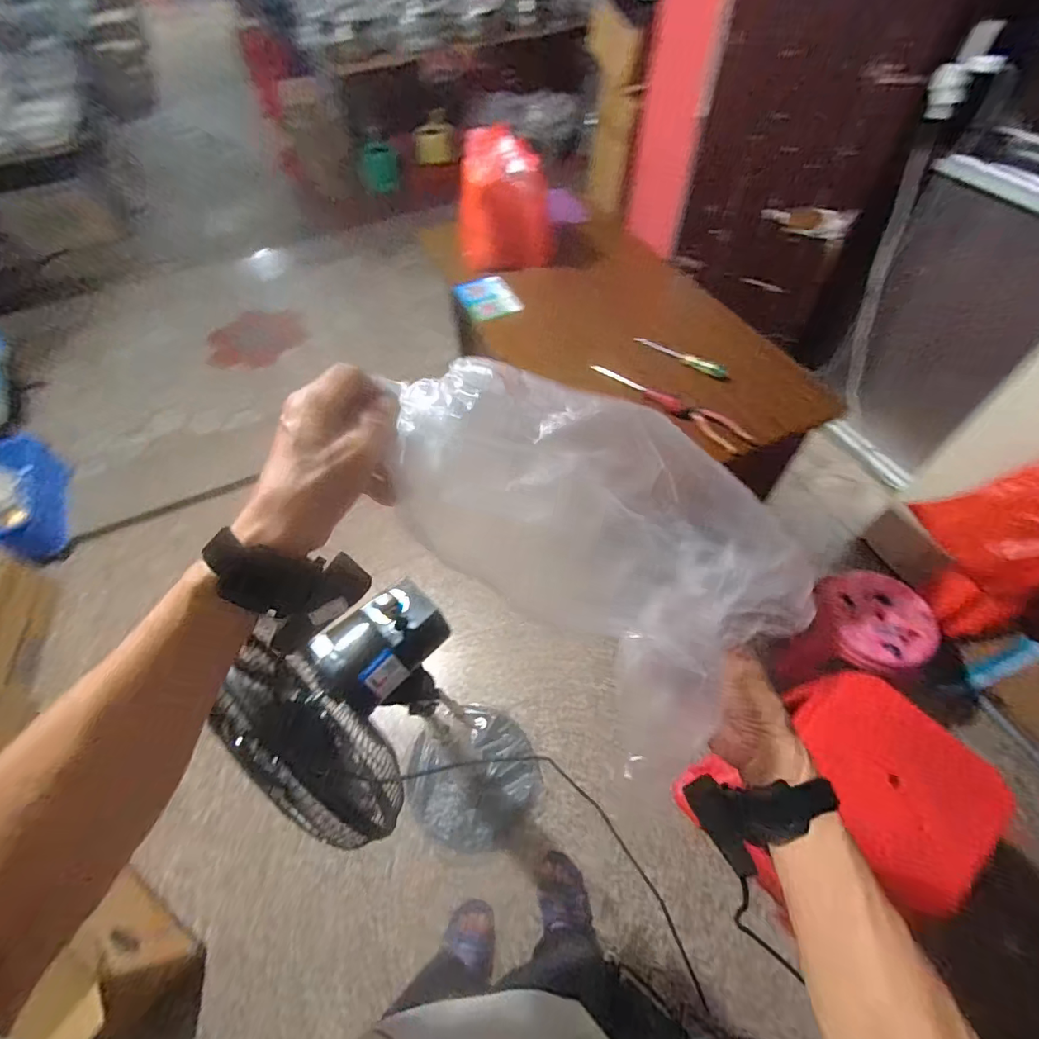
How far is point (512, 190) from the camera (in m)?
1.187
